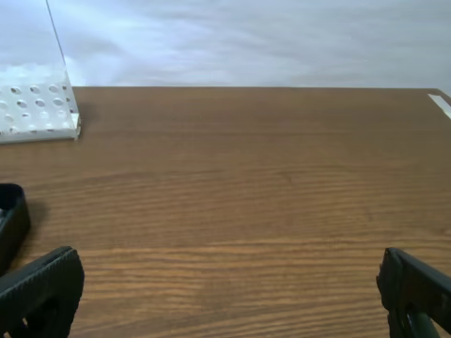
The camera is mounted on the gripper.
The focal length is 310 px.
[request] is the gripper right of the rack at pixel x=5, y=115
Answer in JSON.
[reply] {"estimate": true}
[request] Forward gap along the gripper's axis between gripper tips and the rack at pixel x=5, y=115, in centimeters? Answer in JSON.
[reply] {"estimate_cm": 28.6}
